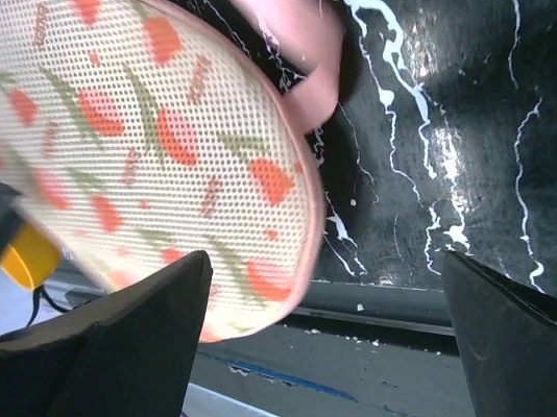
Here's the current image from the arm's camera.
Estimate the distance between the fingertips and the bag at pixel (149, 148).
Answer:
~11.0 centimetres
